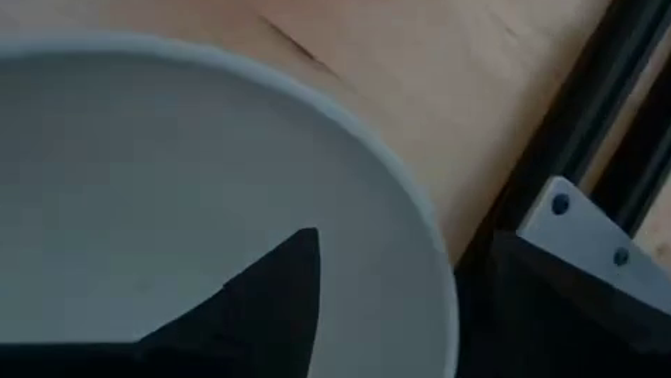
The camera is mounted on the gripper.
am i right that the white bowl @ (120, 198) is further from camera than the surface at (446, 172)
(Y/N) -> N
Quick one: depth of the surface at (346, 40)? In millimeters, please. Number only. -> 171
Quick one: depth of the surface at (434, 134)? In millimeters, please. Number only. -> 196
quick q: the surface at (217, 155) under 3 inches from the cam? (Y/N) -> N
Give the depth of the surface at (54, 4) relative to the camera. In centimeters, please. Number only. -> 13.5
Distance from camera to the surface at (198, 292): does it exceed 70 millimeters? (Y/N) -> Y
